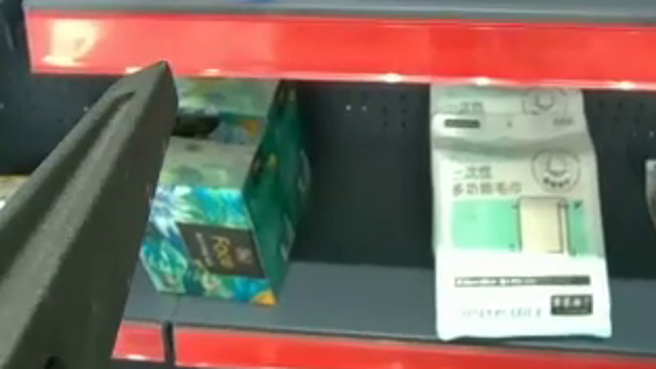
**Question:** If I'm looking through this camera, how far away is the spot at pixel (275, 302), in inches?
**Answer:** 30.9in.

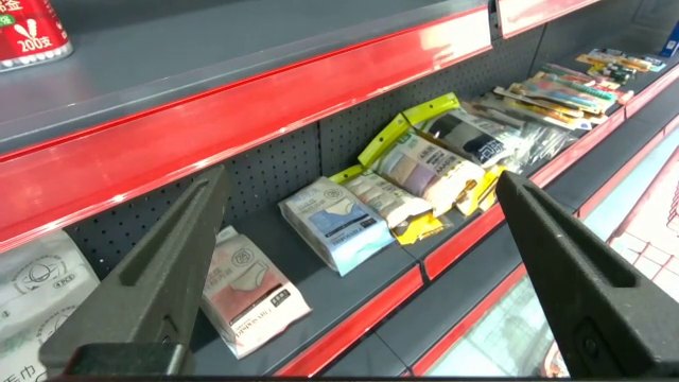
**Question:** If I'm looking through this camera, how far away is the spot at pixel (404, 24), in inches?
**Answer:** 10.6in.

